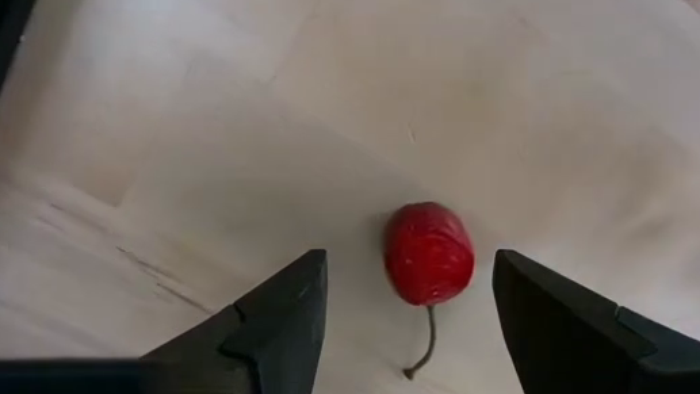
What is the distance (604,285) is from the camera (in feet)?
0.381

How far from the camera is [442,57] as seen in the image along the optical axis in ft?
0.327

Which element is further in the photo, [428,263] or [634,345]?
[428,263]

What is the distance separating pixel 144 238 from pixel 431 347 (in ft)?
0.274

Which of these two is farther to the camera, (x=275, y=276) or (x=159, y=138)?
(x=159, y=138)

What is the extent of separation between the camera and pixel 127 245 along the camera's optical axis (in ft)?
0.388

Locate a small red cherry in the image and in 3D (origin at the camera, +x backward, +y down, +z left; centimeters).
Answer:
[429,253], at (-9.8, 1.3, -1.8)

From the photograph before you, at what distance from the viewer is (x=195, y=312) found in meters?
0.124

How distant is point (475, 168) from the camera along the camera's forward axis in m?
0.108

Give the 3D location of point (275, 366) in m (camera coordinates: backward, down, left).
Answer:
(-0.067, 0.026, 0.011)

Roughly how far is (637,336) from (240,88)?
3.64 inches

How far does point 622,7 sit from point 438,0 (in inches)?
1.65

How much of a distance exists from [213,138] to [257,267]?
3.6 centimetres

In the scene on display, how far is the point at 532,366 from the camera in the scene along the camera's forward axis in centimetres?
8.5

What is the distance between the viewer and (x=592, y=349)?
0.213ft

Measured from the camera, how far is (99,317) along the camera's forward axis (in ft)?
0.413

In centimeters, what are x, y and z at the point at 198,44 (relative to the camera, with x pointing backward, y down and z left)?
(-10.1, -3.5, 3.4)
